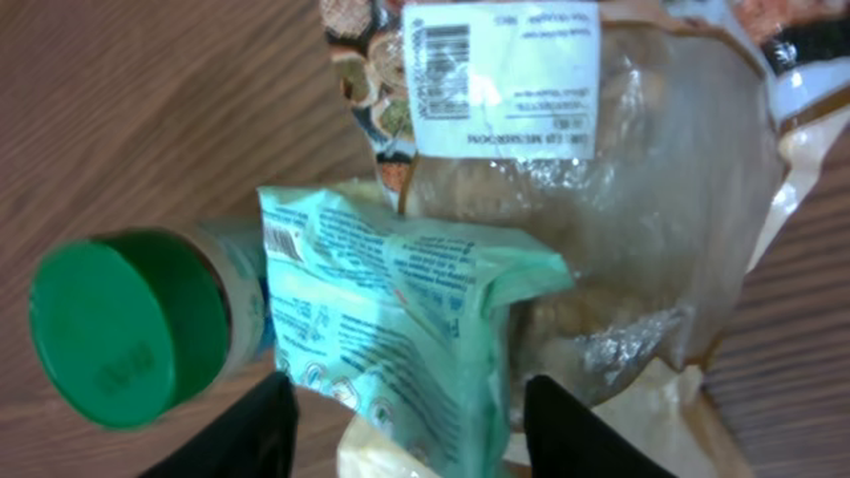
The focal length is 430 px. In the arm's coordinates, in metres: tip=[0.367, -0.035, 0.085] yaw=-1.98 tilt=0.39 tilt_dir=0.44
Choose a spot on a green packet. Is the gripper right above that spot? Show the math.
Green packet: at (393, 287)
Where the gripper would land: (436, 367)
Gap right in the picture ≈ -0.015 m
Gap up in the picture ≈ 0.017 m
Picture right, in the arm's axes = (cos(yaw), sin(yaw)) = (cos(-1.98), sin(-1.98)) = (-0.398, -0.917)
Picture up, in the arm's axes = (-sin(yaw), cos(yaw)) = (0.917, -0.398)
Move = gap right · picture right + gap up · picture up = -0.015 · (-0.398, -0.917) + 0.017 · (0.917, -0.398) = (0.022, 0.007) m
Target = tip + move = (0.367, -0.035) + (0.022, 0.007) = (0.389, -0.028) m
Length of the move = √(0.022² + 0.007²) = 0.023 m
Lined up (within 0.02 m)? 0.023 ≥ 0.02, so no
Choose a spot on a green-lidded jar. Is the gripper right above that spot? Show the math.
Green-lidded jar: at (149, 318)
Where the gripper would land: (436, 367)
Gap right in the picture ≈ -0.090 m
Gap up in the picture ≈ 0.004 m
Picture right, in the arm's axes = (cos(yaw), sin(yaw)) = (cos(-1.98), sin(-1.98)) = (-0.398, -0.917)
Picture up, in the arm's axes = (-sin(yaw), cos(yaw)) = (0.917, -0.398)
Move = gap right · picture right + gap up · picture up = -0.090 · (-0.398, -0.917) + 0.004 · (0.917, -0.398) = (0.039, 0.081) m
Target = tip + move = (0.367, -0.035) + (0.039, 0.081) = (0.406, 0.046) m
Length of the move = √(0.039² + 0.081²) = 0.090 m
Lined up (within 0.02 m)? 0.090 ≥ 0.02, so no
